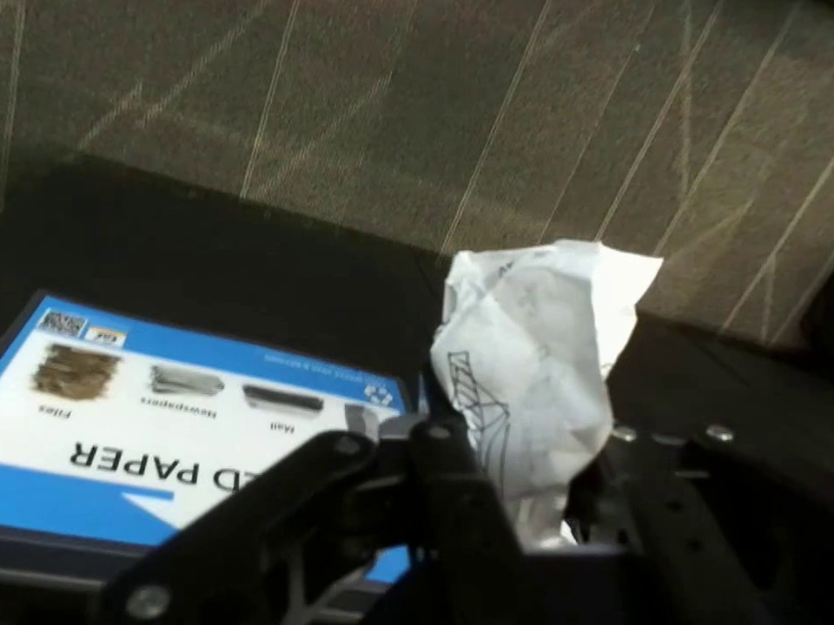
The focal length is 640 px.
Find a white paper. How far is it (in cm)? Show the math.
Position in the image: (541, 300)
Opposite edges: (431, 354), (610, 408)
Size in the image = √((610 − 431)² + (408 − 354)²) = 187 px
Physical size ≈ 4.0 cm
Distance from the camera = focal length × physical size / size in the image = 640 × 4.0 / 187 = 13.7 cm
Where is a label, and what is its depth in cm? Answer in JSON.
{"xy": [128, 415], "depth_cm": 37.8}
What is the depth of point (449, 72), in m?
0.837
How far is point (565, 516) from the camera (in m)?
0.119
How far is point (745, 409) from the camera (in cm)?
76.5
